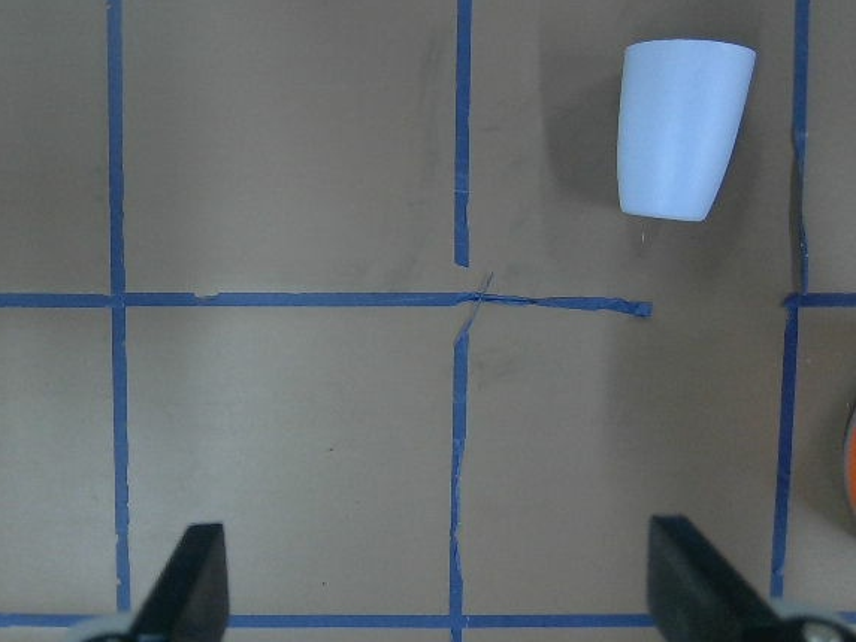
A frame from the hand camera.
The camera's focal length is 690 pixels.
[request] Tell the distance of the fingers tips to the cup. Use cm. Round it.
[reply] approximately 37 cm
